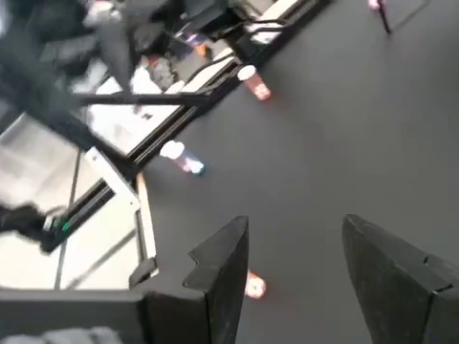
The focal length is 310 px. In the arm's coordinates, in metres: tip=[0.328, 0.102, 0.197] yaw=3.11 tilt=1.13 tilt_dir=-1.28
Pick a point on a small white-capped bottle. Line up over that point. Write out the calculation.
Small white-capped bottle: at (173, 151)
Going straight down, the gripper lands at: (424, 331)
Offset right in the picture ≈ -0.290 m
Offset up in the picture ≈ 0.289 m
Picture right, in the arm's axes = (cos(yaw), sin(yaw)) = (cos(3.11), sin(3.11)) = (-1.000, 0.032)
Picture up, in the arm's axes = (-sin(yaw), cos(yaw)) = (-0.032, -1.000)
Move = offset right * picture right + offset up * picture up = -0.290 * (-1.000, 0.032) + 0.289 * (-0.032, -1.000) = (0.281, -0.298) m
Goal = tip + move = (0.328, 0.102) + (0.281, -0.298) = (0.609, -0.196) m
Length of the move = sqrt(0.281^2 + (-0.298)^2) = 0.410 m
Lined up already (within 0.02 m)? 0.410 >= 0.02, so no
